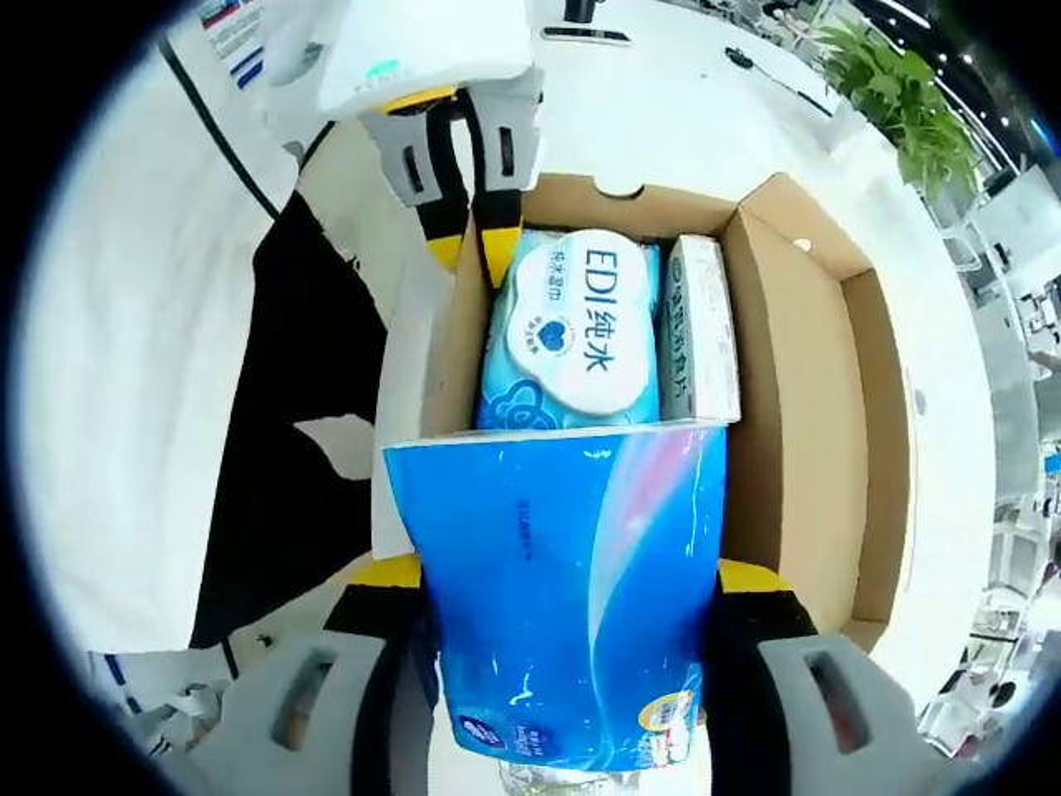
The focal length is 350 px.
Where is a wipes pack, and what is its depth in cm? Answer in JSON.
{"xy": [569, 364], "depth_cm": 17.1}
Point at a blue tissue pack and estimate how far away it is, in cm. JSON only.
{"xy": [569, 543], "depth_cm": 7.9}
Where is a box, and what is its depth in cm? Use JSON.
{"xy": [819, 440], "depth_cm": 15.9}
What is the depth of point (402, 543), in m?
0.20
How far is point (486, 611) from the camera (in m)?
0.08
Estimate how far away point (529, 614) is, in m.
0.08
